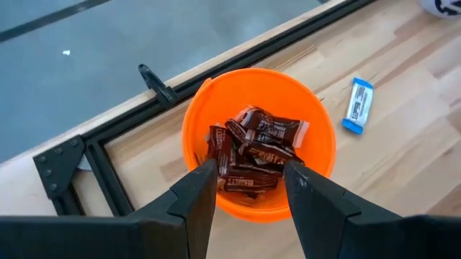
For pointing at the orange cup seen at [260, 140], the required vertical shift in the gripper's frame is down.
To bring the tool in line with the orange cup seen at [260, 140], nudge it right.
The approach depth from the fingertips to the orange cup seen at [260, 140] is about 6.0in.
